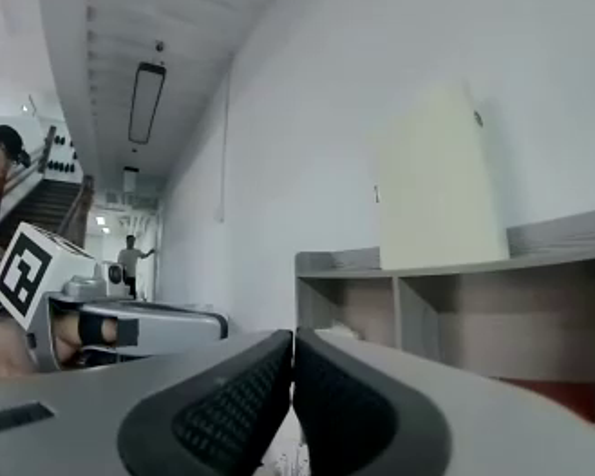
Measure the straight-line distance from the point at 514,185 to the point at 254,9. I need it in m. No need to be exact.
1.9
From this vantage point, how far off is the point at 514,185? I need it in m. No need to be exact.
0.4
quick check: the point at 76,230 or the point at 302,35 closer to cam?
point at 302,35
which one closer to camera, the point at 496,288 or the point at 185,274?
point at 496,288
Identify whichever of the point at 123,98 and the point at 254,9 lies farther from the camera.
point at 123,98
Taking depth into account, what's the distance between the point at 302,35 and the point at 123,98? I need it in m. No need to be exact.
2.2
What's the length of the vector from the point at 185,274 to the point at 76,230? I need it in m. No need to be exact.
2.2
